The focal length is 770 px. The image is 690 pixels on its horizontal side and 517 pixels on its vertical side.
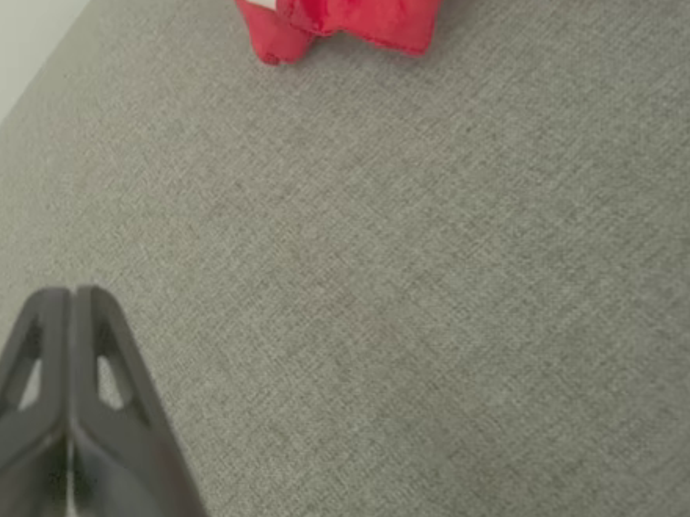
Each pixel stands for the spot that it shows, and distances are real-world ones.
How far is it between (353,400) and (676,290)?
0.071 meters

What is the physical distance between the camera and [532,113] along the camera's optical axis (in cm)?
20.4

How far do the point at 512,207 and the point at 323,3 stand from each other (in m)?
0.072

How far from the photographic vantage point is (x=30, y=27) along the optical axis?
0.525 m

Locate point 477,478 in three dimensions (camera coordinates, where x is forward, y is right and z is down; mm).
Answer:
(186, 27, 48)

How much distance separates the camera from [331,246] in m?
0.217

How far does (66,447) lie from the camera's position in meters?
0.077

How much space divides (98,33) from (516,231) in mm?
261

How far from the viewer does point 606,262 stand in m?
0.187

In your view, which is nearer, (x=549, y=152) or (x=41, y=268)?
(x=549, y=152)

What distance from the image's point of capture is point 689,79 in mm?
190

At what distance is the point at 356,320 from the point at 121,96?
6.70 inches

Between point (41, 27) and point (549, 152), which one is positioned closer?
point (549, 152)

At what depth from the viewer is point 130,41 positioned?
0.340 m

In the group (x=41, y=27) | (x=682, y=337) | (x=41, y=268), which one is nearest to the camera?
(x=682, y=337)

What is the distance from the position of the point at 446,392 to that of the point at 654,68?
8.5cm

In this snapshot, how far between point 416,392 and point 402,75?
8.8 centimetres

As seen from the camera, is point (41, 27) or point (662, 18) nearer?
point (662, 18)

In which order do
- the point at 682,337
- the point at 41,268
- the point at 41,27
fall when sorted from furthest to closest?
the point at 41,27
the point at 41,268
the point at 682,337

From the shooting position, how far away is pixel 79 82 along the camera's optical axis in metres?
0.362

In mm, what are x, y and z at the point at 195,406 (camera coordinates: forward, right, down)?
(217, -41, 42)

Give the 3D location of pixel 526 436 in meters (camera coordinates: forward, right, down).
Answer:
(0.184, 0.036, 0.038)

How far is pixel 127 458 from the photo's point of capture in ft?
0.245
